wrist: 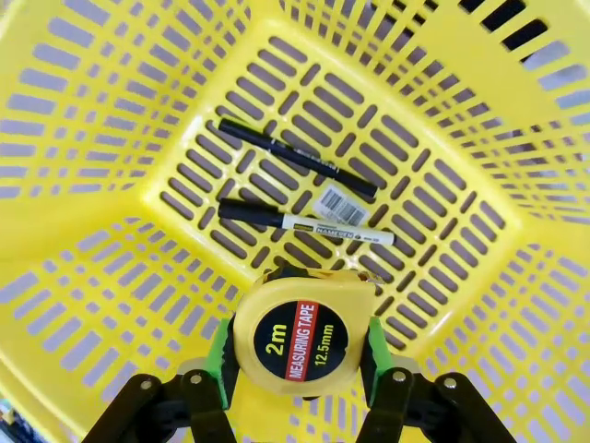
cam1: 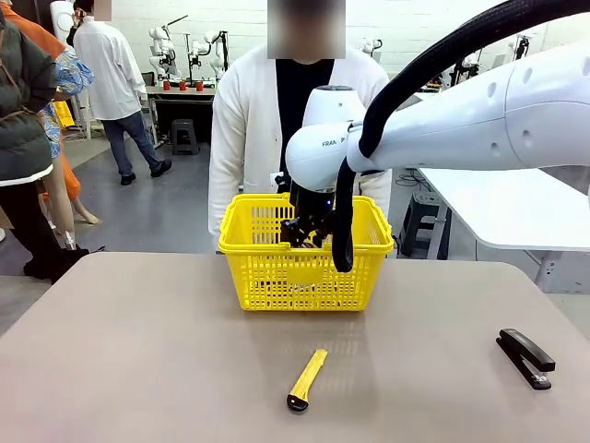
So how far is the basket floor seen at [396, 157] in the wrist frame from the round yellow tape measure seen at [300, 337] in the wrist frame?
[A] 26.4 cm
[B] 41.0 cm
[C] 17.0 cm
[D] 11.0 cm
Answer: [C] 17.0 cm
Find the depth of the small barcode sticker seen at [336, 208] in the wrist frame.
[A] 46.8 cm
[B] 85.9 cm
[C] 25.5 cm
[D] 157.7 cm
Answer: [C] 25.5 cm
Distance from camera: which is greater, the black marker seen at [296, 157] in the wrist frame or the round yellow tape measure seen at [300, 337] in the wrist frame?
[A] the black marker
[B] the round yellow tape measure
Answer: [A] the black marker
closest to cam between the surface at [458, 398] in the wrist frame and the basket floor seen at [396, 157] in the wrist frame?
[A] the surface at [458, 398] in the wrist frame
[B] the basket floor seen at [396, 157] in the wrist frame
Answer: [A] the surface at [458, 398] in the wrist frame
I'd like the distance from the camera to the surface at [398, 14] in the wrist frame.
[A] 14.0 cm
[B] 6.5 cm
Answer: [A] 14.0 cm
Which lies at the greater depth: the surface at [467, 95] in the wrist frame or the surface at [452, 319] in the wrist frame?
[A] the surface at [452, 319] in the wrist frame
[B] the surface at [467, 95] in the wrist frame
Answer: [A] the surface at [452, 319] in the wrist frame
